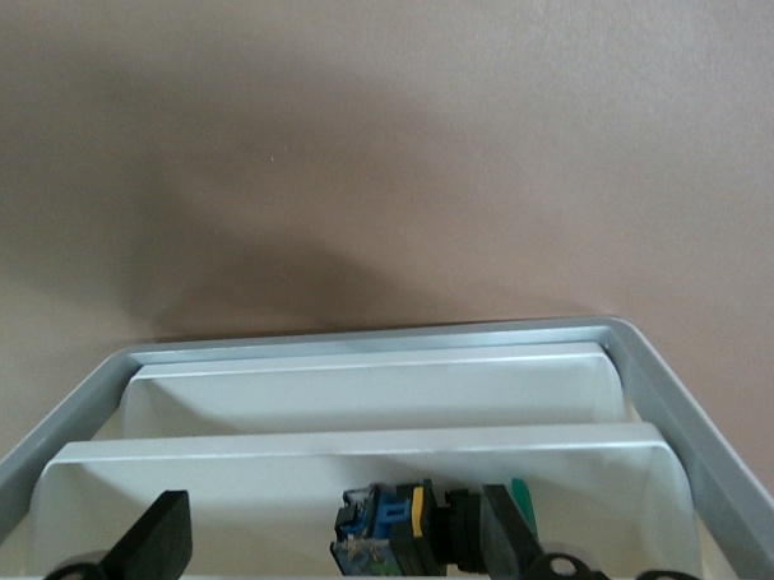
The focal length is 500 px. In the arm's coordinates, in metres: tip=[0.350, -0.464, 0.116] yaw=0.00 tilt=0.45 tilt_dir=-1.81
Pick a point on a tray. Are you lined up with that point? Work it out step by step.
Tray: at (341, 456)
Spot straight below the gripper: (338, 498)
Error right in the picture ≈ -0.004 m
Error up in the picture ≈ -0.011 m (as if seen from straight overhead; perspective puts the point's pixel above the landing spot)
Picture right, in the arm's axes = (cos(yaw), sin(yaw)) = (cos(0.00), sin(0.00)) = (1.000, 0.000)
Picture up, in the arm's axes = (-sin(yaw), cos(yaw)) = (0.000, 1.000)
Move = error right × picture right + error up × picture up = -0.004 × (1.000, 0.000) + (-0.011) × (0.000, 1.000) = (-0.004, -0.011) m
Target = tip + move = (0.350, -0.464) + (-0.004, -0.011) = (0.346, -0.475) m
Length of the move = √((-0.004)² + (-0.011)²) = 0.012 m
Lined up (within 0.02 m)? 0.012 < 0.02, so yes
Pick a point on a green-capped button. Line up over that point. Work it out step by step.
Green-capped button: at (417, 527)
Spot straight below the gripper: (338, 498)
Error right in the picture ≈ 0.027 m
Error up in the picture ≈ -0.021 m
Picture right, in the arm's axes = (cos(yaw), sin(yaw)) = (cos(0.00), sin(0.00)) = (1.000, 0.000)
Picture up, in the arm's axes = (-sin(yaw), cos(yaw)) = (0.000, 1.000)
Move = error right × picture right + error up × picture up = 0.027 × (1.000, 0.000) + (-0.021) × (0.000, 1.000) = (0.027, -0.021) m
Target = tip + move = (0.350, -0.464) + (0.027, -0.021) = (0.377, -0.485) m
Length of the move = √(0.027² + (-0.021)²) = 0.034 m
Lined up before the move (within 0.02 m)? 0.034 ≥ 0.02, so no
